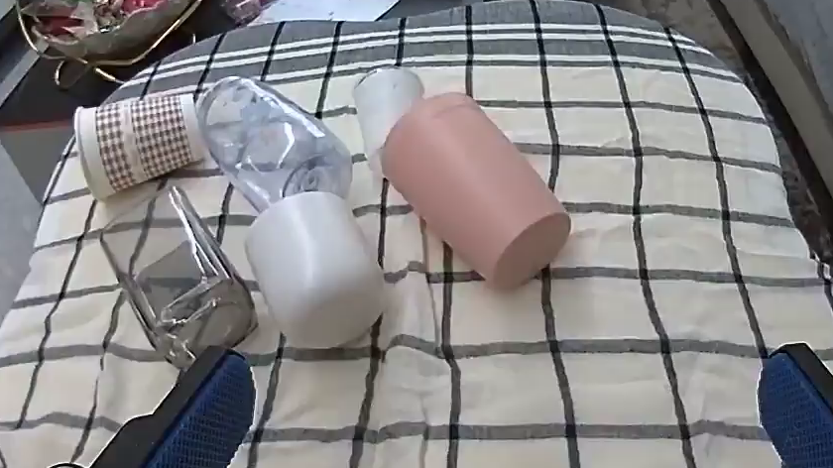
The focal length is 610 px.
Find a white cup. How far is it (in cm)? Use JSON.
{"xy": [314, 279], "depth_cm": 30.2}
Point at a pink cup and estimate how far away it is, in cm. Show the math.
Location: (478, 199)
Endpoints: (405, 113), (544, 268)
Apparent size = sqrt((544 - 405)**2 + (268 - 113)**2) = 208 px
Physical size ~ 12.4 cm
Depth = focal length * physical size / apparent size = 610 * 12.4 / 208 = 36.4 cm
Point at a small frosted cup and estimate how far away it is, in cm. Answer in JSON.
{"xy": [386, 100], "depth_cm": 41.9}
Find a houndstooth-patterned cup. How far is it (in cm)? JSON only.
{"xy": [141, 145], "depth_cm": 38.8}
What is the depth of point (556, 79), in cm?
50.2
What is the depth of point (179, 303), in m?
0.291
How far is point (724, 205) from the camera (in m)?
0.405
